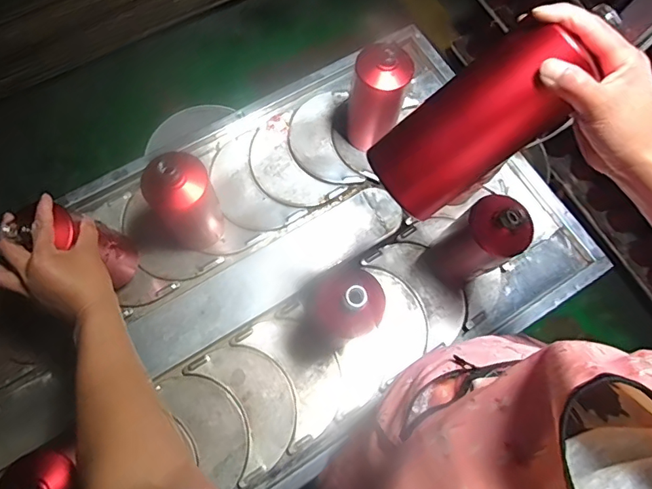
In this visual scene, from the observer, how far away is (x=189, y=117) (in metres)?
1.18

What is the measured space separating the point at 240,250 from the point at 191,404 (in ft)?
0.77

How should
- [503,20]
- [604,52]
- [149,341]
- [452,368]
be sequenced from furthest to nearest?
[503,20] > [149,341] > [452,368] > [604,52]

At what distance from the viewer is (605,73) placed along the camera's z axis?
36.6 centimetres

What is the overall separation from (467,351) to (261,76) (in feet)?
5.45

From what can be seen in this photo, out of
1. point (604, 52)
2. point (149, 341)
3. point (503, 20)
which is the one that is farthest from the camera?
point (503, 20)

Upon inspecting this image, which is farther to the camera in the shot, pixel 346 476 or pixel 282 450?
pixel 282 450

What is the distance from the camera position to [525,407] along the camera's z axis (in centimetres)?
30.2

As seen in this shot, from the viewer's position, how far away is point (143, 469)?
1.219 feet

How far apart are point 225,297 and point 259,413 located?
0.17 metres

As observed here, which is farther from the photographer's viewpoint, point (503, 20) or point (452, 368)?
point (503, 20)

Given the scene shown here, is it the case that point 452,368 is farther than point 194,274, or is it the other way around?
point 194,274

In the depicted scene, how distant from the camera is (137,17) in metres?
1.52

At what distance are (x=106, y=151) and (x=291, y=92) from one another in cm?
110.3

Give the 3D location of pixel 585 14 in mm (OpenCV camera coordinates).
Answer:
(188, -167, 343)

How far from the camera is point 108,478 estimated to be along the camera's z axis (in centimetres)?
36.2

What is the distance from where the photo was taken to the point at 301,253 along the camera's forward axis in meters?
0.76

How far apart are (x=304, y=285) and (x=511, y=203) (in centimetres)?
32.2

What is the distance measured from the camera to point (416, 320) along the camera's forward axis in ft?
2.91

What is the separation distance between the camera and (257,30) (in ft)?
5.95

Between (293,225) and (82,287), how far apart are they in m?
0.36

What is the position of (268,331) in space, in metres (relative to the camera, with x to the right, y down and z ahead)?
(-0.089, 0.130, 0.729)

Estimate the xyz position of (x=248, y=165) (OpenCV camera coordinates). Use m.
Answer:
(-0.132, -0.135, 0.795)
